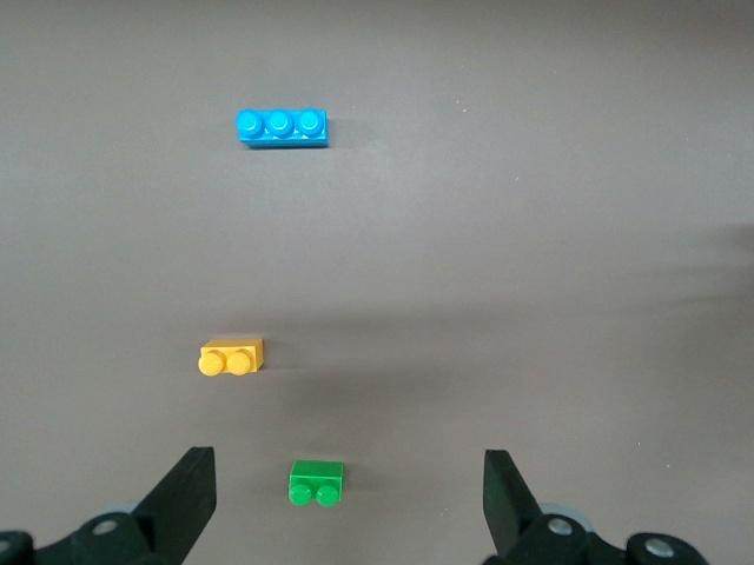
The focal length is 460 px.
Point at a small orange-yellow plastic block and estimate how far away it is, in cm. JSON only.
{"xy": [237, 358], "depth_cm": 50.9}
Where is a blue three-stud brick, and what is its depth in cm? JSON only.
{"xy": [263, 128], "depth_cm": 48.8}
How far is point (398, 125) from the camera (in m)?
0.532
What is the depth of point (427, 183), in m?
0.543
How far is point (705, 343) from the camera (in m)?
0.584
